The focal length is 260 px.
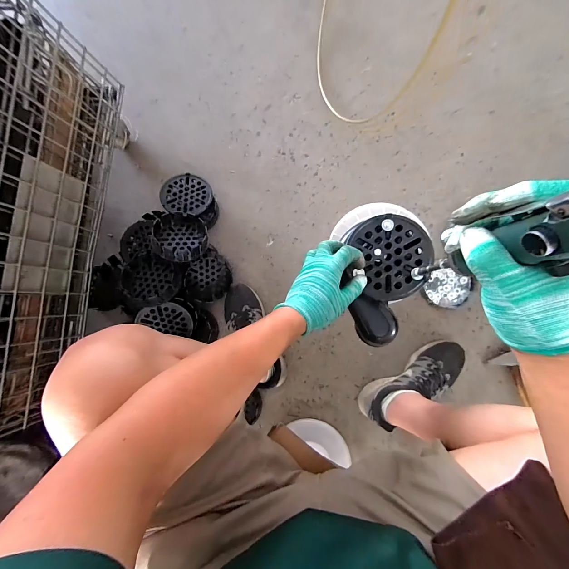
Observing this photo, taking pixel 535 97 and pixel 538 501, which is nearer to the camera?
pixel 538 501

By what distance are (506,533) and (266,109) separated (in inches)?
37.47

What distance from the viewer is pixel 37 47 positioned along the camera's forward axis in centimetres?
46.7

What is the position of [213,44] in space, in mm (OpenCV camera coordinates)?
(-208, -703, 774)

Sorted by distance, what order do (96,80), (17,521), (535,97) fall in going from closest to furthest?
1. (17,521)
2. (96,80)
3. (535,97)

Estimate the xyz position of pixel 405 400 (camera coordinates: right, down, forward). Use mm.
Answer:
(255, 244, 556)

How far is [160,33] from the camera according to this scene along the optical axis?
2.517ft

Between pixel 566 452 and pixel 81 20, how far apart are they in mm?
1288

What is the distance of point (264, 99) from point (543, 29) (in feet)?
2.439

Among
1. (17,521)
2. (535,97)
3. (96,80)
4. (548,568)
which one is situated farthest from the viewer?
(535,97)

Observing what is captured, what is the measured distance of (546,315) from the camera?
204 millimetres

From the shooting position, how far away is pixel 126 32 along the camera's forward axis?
75.4cm

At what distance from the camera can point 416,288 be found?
41.8 cm

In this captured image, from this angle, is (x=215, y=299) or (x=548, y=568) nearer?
(x=548, y=568)

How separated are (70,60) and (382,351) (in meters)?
0.957

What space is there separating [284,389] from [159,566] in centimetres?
47.4

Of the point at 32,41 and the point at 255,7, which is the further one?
the point at 255,7

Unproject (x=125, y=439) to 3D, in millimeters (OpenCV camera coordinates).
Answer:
(-120, 118, 200)

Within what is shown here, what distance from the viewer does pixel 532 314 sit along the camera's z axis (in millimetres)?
207

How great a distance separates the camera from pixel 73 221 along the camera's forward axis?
56.0 centimetres

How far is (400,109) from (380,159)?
13.9 cm

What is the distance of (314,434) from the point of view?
751mm

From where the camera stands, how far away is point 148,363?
0.957 ft
